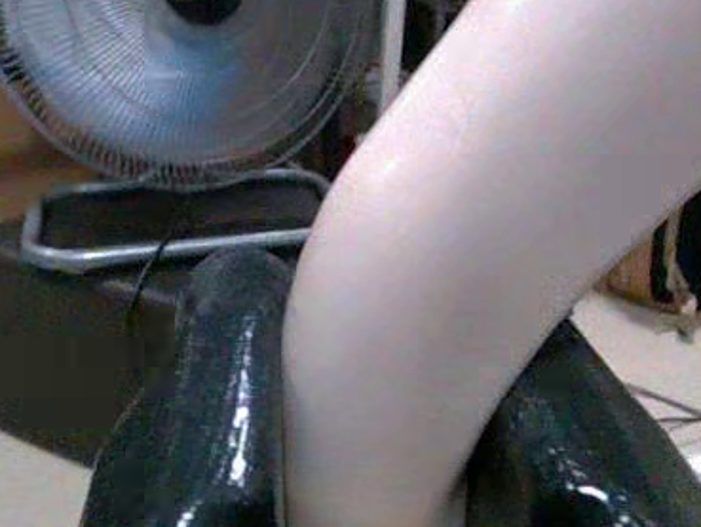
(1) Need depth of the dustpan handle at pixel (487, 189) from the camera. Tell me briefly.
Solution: 6.1 cm or so.
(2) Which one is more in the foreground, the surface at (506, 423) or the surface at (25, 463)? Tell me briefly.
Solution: The surface at (506, 423) is in front.
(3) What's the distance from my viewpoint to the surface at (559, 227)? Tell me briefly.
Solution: 6.2 cm, roughly.
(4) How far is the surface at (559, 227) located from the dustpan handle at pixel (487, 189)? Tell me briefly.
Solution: The distance is about 0.7 cm.
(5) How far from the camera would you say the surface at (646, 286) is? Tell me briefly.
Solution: Close to 139.0 cm.
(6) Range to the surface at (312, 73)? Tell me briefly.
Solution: 89.5 cm, roughly.
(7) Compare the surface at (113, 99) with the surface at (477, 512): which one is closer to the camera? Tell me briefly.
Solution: Should be the surface at (477, 512).
